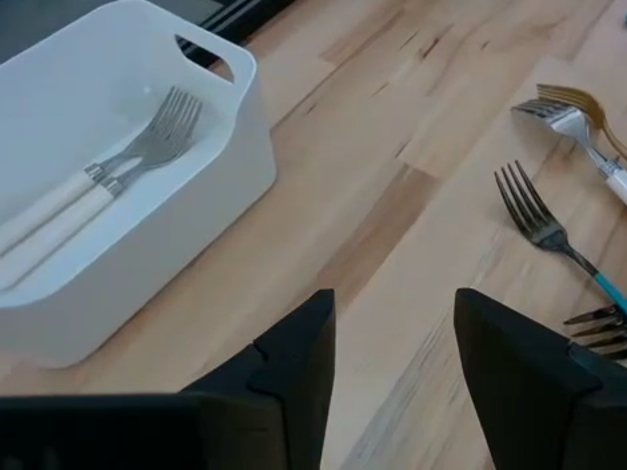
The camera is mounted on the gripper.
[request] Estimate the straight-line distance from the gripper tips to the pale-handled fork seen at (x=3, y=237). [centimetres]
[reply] 28.4
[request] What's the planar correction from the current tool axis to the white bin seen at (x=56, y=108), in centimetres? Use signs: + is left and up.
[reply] [20.3, 3.7]
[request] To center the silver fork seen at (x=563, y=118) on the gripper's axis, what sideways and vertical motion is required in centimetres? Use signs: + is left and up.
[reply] [-11.9, 3.1]
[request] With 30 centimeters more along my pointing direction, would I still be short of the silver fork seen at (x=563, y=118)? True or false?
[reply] false
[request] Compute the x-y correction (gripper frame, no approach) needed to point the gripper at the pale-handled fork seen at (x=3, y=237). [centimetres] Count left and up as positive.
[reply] [23.4, -3.9]
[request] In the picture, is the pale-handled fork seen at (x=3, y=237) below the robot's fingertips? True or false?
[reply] false
